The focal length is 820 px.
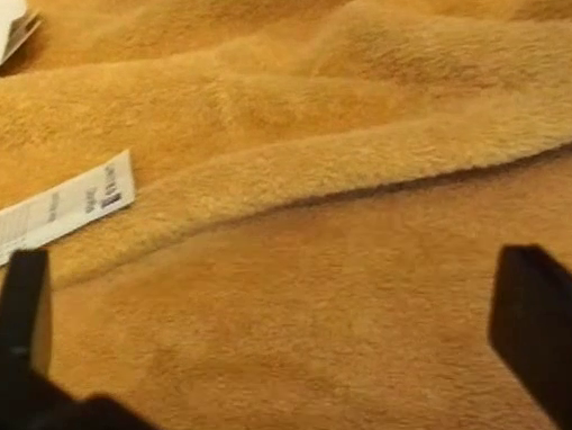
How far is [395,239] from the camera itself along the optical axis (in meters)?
0.331

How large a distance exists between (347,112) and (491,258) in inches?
3.47

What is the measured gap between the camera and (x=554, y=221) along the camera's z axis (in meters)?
0.323

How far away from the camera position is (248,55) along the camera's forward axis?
1.305ft

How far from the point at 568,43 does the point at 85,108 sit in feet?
0.690

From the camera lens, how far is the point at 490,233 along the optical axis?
1.067ft

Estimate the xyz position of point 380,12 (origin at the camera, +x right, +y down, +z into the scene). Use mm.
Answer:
(42, -92, 386)

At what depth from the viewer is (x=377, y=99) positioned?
0.364 metres

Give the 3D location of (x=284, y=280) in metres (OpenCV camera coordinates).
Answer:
(-0.001, 0.025, 0.328)

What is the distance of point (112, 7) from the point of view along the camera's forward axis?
468 mm

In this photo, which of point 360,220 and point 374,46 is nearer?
point 360,220

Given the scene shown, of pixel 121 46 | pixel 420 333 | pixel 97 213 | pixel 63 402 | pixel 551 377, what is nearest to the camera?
pixel 63 402

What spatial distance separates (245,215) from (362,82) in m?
0.081

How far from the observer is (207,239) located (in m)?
0.346

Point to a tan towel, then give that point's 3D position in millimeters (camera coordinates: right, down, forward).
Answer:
[409,89], at (50, -53, 361)

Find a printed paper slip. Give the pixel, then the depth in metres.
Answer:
(54, 212), 0.353 metres

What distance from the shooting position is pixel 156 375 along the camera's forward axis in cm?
31.2

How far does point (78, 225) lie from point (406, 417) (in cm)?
14.4

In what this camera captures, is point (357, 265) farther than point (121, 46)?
No
